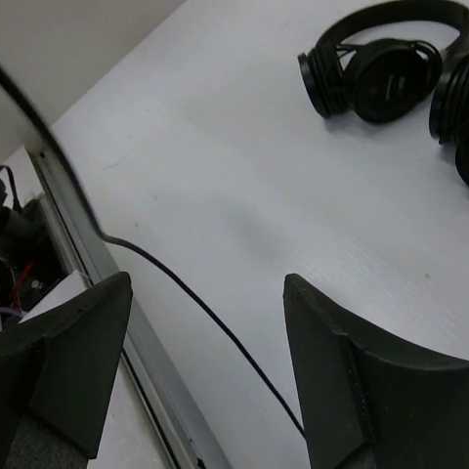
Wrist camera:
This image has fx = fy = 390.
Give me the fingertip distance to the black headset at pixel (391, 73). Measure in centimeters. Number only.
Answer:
27.8
